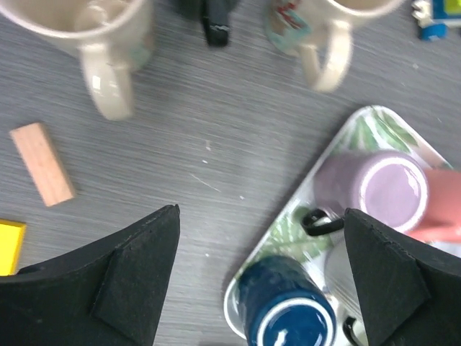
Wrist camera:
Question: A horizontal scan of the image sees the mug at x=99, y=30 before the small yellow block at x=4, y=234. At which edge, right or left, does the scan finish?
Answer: Left

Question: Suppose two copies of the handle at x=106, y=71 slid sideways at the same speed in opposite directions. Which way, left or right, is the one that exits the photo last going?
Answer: Right

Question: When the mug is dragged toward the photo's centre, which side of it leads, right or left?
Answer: Right

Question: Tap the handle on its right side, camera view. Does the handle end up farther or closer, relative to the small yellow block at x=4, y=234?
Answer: Closer

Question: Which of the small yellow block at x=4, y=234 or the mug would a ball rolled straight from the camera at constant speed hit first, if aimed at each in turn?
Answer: The mug

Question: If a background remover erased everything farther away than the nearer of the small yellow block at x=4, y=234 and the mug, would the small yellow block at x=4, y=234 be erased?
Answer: Yes

